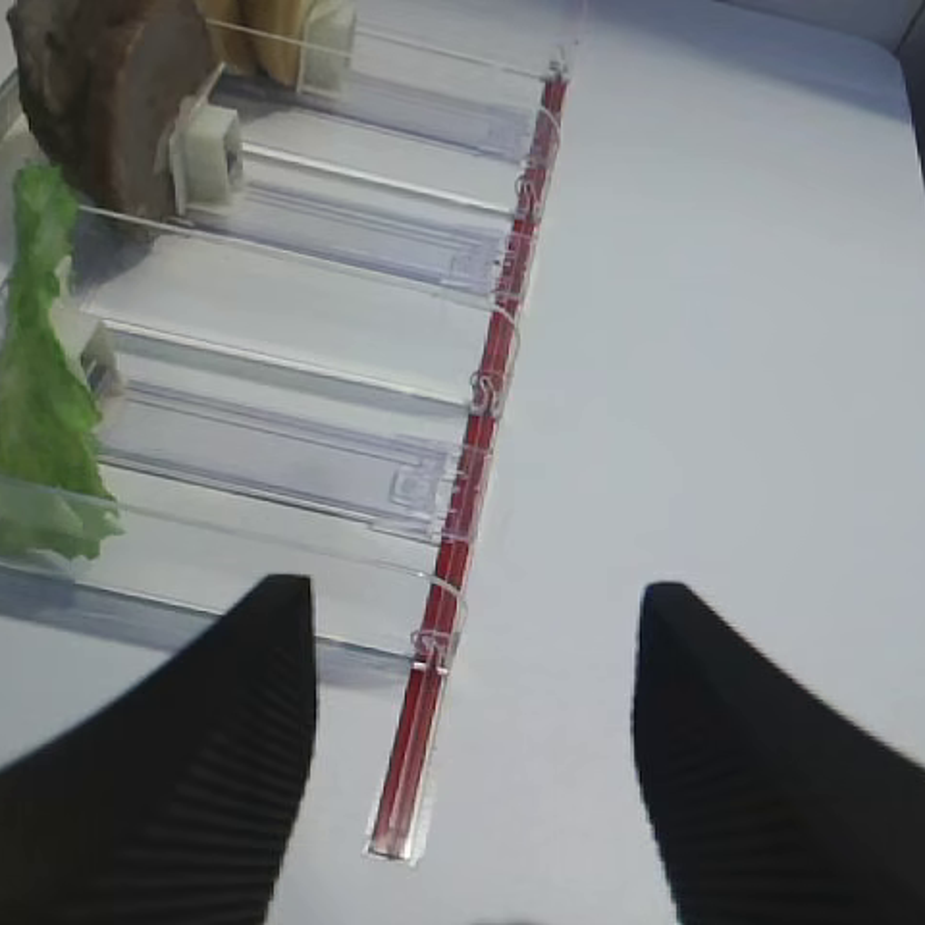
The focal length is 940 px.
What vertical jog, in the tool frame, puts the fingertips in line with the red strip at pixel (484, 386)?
5.1cm down.
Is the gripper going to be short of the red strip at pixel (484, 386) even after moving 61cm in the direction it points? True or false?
False.
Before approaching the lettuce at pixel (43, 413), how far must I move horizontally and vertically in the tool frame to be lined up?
11.9cm to the left / 2.1cm down.
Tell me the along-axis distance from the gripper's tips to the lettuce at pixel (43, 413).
13.5cm.
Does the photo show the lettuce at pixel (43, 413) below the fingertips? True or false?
False.
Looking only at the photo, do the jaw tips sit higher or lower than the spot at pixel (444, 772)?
Higher.
